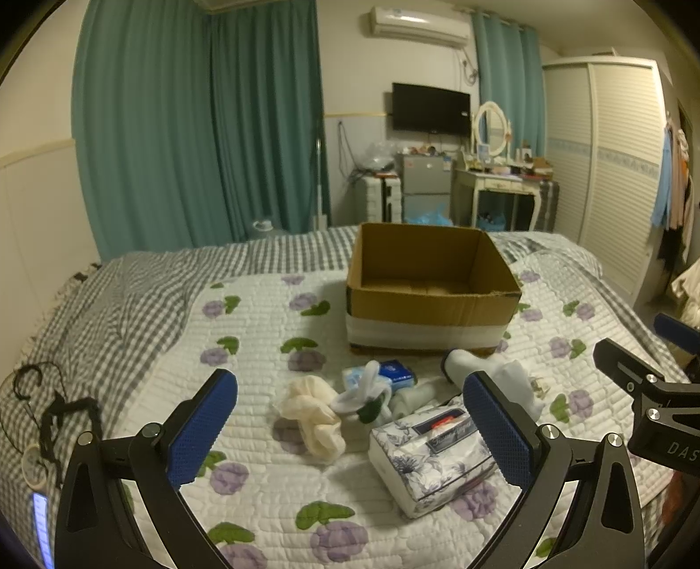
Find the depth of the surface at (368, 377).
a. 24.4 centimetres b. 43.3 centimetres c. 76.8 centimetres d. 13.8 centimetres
a.
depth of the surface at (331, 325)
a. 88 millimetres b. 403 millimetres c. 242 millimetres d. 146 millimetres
b.
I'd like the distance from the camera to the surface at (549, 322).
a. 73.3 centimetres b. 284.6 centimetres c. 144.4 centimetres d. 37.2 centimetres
d.
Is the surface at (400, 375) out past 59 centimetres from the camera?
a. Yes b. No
b.
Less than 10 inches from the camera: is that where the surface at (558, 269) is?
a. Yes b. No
b.
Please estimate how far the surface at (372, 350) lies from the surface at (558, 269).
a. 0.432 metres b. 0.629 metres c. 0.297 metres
a.
